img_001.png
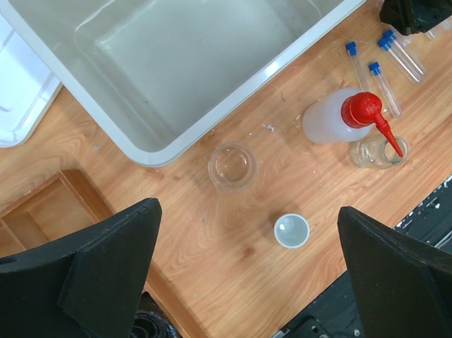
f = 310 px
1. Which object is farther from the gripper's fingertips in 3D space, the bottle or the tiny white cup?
The tiny white cup
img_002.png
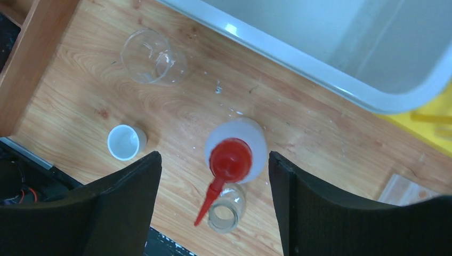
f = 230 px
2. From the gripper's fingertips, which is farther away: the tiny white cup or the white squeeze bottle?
The tiny white cup
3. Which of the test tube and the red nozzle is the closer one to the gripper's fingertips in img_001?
The red nozzle
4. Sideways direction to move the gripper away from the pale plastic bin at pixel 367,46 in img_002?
Left
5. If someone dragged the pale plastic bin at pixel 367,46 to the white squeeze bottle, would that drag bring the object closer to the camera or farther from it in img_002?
Closer
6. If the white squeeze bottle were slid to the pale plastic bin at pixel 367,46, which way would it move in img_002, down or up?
Up
